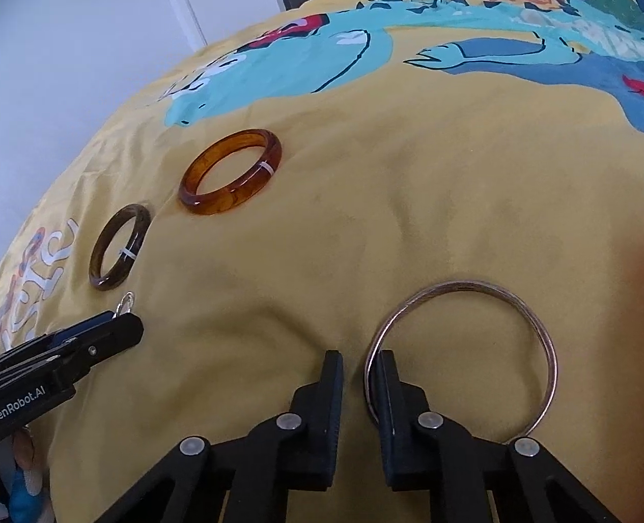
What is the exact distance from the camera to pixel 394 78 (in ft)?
0.710

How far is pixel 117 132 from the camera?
441 millimetres

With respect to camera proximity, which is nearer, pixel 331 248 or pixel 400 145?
pixel 331 248

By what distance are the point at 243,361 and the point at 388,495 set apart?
0.074 meters

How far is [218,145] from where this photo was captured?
0.716 ft

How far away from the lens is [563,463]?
5.9 centimetres

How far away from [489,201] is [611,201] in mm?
65

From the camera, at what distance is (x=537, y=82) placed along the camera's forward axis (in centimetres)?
16.6

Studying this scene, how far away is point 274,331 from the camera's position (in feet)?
0.402

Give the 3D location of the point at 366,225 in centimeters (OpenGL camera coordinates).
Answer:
(2.0, 1.6, -14.0)

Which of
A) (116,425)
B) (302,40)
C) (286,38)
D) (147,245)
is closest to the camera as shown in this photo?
(116,425)

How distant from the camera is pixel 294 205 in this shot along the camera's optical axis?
16.3cm

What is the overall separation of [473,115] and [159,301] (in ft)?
0.689

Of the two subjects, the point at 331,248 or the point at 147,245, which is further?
the point at 147,245

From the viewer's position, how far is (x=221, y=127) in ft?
0.813

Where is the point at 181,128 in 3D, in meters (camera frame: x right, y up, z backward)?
(-0.157, 0.146, -0.298)
